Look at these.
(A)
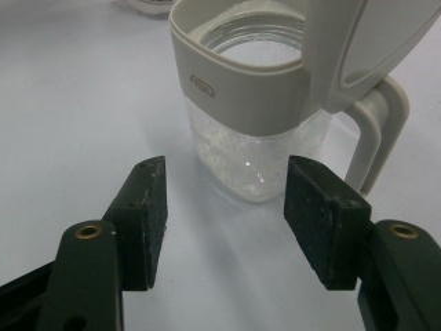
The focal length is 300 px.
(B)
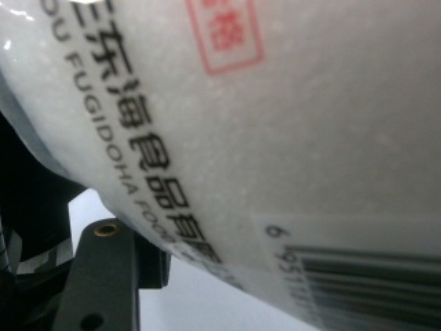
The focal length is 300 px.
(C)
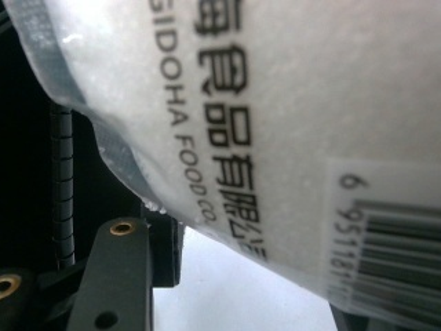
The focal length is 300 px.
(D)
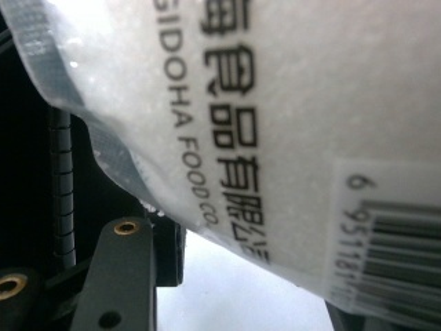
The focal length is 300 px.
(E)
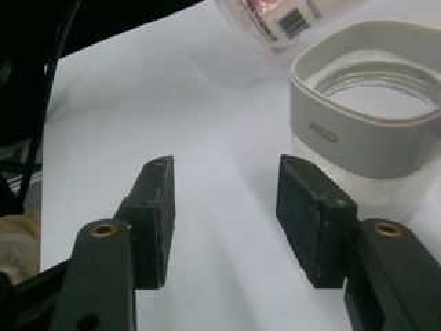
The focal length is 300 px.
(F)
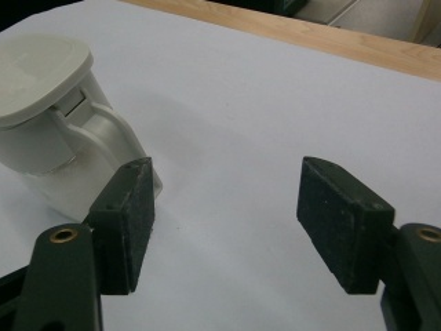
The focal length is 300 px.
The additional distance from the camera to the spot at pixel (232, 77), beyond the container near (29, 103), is 18.9 cm.
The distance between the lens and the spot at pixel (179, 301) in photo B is 21.1 cm.
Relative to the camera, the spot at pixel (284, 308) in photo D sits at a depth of 23.1 cm.
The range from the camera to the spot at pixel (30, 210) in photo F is 24.2 cm.
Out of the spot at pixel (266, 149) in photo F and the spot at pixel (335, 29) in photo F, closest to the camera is the spot at pixel (266, 149) in photo F.
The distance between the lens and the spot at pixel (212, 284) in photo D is 28.1 cm.
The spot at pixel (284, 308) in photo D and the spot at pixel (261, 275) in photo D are 3.7 cm apart.
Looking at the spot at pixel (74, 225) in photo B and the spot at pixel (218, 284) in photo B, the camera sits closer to the spot at pixel (218, 284) in photo B.
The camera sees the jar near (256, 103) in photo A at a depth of 12.2 cm.
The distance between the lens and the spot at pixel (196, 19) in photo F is 42.2 cm.
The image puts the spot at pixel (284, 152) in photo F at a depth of 24.4 cm.
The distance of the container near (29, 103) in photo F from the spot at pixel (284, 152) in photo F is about 17.9 cm.
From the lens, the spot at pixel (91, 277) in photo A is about 5.4 cm away.
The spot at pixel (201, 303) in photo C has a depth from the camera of 26.3 cm.
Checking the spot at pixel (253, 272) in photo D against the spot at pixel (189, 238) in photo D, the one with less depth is the spot at pixel (253, 272) in photo D.
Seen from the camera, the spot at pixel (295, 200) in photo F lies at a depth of 21.4 cm.
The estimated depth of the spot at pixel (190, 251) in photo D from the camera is 33.1 cm.
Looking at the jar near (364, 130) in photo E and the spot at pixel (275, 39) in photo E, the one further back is the spot at pixel (275, 39) in photo E.
